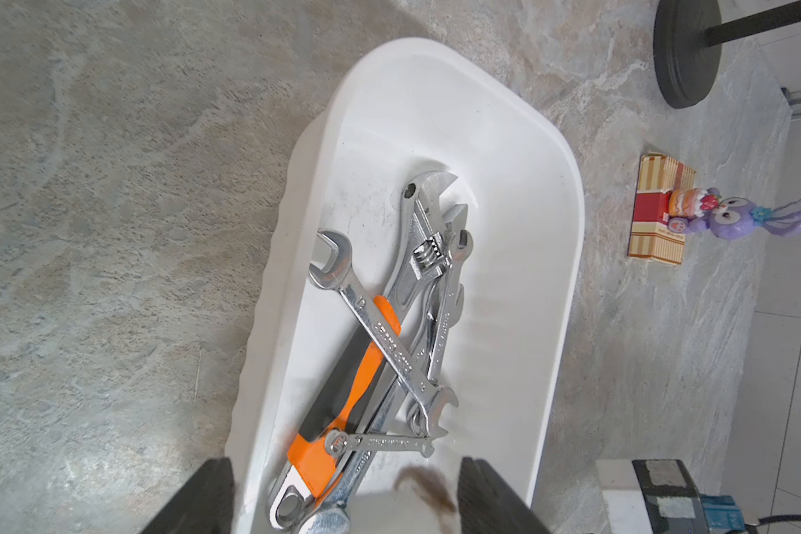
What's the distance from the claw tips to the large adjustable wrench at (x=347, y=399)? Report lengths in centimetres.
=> The gap is 10.5 cm.
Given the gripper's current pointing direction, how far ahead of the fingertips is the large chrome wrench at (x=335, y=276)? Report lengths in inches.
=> Something like 4.0 in.
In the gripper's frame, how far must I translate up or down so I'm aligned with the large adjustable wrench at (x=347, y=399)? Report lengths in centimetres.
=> It's 6.5 cm down.
